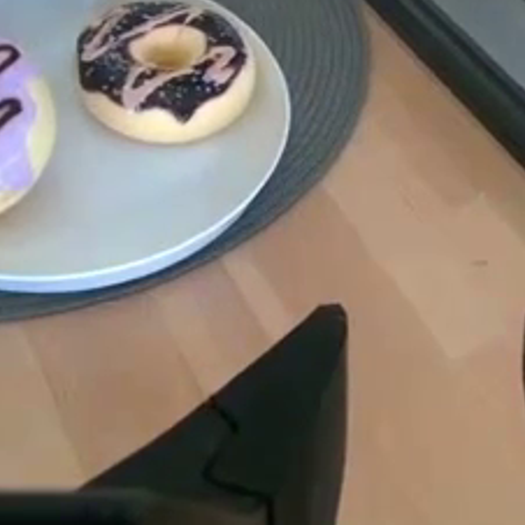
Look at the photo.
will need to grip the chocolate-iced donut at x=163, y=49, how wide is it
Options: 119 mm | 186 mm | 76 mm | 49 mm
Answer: 76 mm
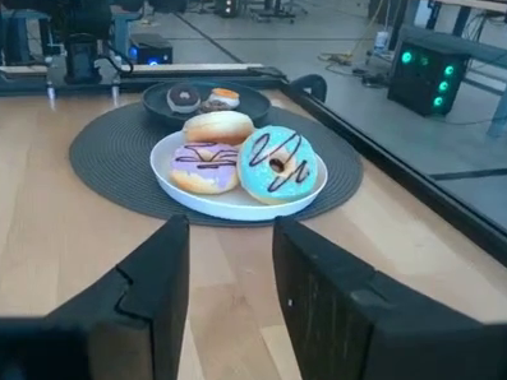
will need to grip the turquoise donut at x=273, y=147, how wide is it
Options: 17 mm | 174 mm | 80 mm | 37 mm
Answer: 80 mm
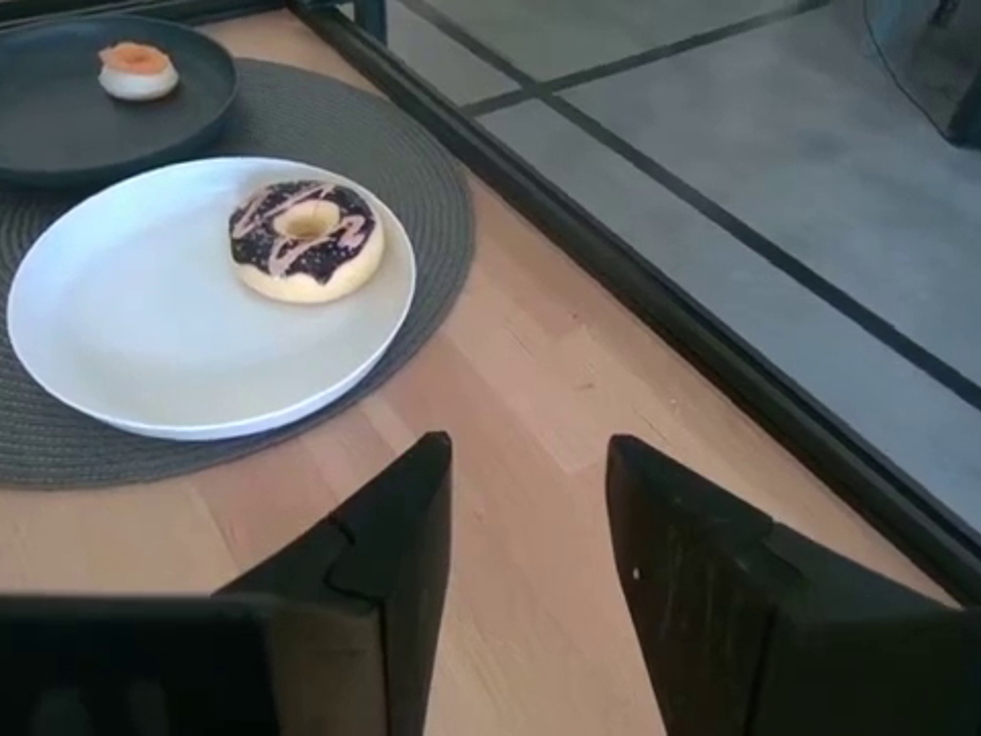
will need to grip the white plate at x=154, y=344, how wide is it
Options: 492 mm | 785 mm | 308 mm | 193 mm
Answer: 193 mm
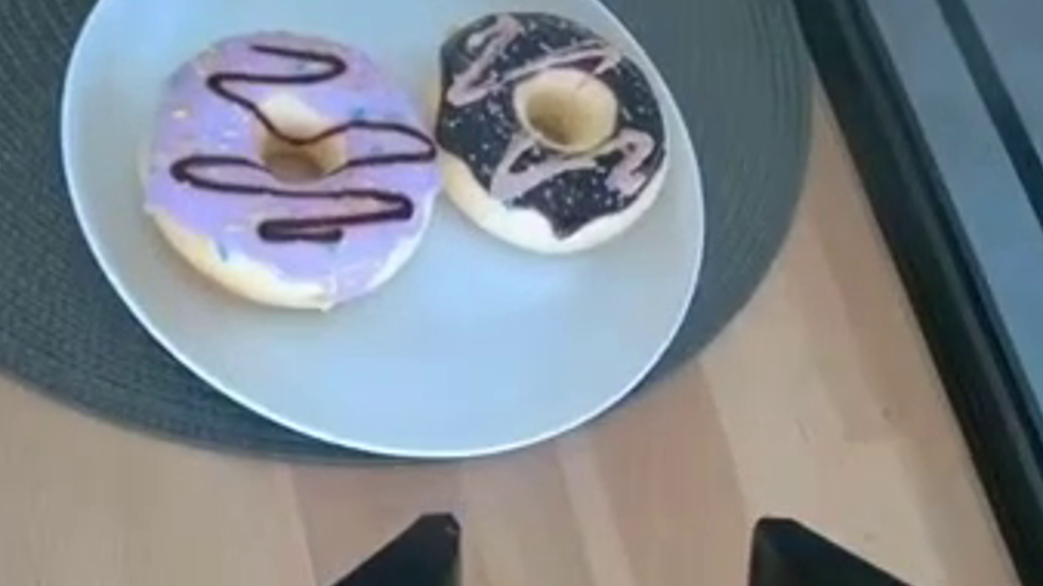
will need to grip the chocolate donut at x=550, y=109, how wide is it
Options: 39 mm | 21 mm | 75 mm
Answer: 75 mm
